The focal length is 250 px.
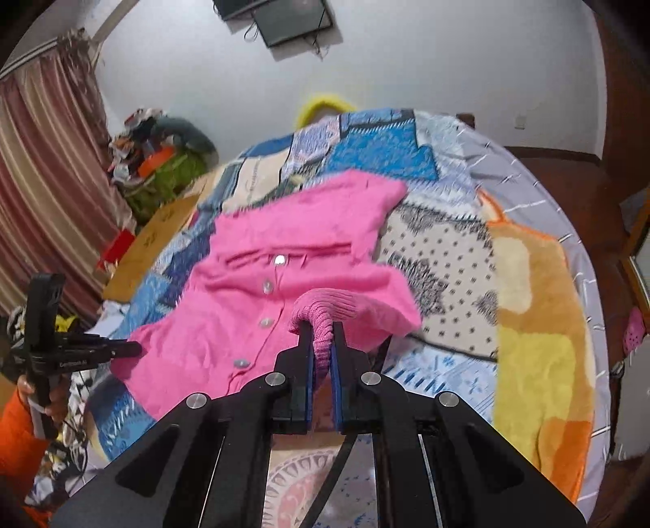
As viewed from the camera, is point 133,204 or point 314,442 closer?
point 314,442

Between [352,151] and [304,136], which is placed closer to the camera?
[352,151]

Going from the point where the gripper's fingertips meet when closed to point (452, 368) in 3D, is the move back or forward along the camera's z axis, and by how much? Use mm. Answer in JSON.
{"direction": "forward", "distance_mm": 64}

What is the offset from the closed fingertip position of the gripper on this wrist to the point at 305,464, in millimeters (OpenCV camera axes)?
(-9, 94, 2)

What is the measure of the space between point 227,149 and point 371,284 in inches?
69.95

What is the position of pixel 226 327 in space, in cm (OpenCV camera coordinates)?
(-9.6, 6.2, 24.9)

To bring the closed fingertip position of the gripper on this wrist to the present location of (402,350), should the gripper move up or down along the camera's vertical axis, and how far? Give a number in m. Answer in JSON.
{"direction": "down", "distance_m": 0.036}

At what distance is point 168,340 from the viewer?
243 millimetres

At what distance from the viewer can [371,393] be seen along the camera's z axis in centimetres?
7.0

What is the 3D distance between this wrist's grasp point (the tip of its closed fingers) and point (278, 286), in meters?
0.149

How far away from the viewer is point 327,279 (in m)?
0.250

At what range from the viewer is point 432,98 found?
109.5 cm

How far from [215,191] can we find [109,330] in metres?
0.577

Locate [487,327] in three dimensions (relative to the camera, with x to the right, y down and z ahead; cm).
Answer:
(18.6, 6.4, 22.4)

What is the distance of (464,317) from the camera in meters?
0.239

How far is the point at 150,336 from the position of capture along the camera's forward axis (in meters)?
0.251

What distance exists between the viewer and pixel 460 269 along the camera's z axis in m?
0.281

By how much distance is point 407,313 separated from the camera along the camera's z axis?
20.6 cm

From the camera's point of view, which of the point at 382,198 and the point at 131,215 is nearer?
the point at 382,198

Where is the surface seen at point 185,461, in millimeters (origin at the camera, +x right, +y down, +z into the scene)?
(-32, 47, 42)

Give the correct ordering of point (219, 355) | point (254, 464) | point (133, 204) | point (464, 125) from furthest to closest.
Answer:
1. point (133, 204)
2. point (464, 125)
3. point (219, 355)
4. point (254, 464)

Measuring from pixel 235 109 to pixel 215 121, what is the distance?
0.184m

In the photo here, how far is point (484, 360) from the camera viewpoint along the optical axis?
0.198 m

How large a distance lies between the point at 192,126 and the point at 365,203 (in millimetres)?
1681

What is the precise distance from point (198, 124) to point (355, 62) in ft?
3.817

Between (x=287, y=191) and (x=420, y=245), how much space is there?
36.8 centimetres

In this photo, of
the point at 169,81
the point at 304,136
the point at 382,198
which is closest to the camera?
the point at 382,198
